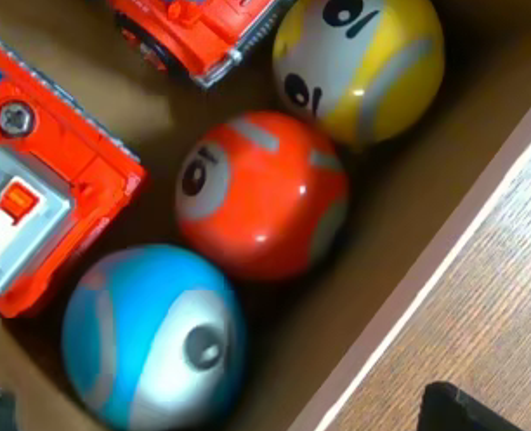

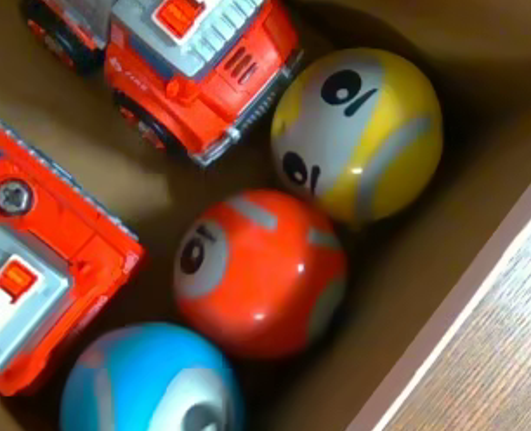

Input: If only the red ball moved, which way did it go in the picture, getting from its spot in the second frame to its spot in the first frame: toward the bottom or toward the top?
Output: Toward the top.
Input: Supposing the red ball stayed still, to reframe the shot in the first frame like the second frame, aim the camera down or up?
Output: Up.
